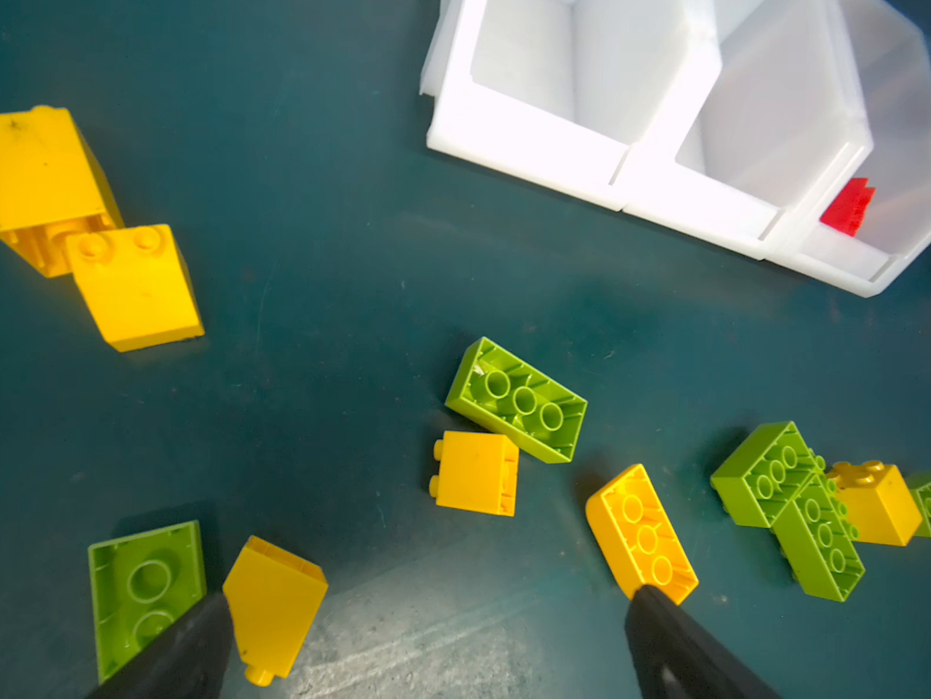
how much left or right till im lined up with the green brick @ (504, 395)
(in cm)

right: 4.1

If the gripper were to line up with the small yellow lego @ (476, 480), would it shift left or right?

right

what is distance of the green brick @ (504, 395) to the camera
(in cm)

19.0

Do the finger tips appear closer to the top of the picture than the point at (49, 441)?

no

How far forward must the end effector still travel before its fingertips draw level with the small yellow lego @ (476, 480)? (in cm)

7.1

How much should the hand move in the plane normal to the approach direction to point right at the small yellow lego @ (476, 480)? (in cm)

right: 2.5, down: 2.4

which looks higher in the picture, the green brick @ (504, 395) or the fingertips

the green brick @ (504, 395)

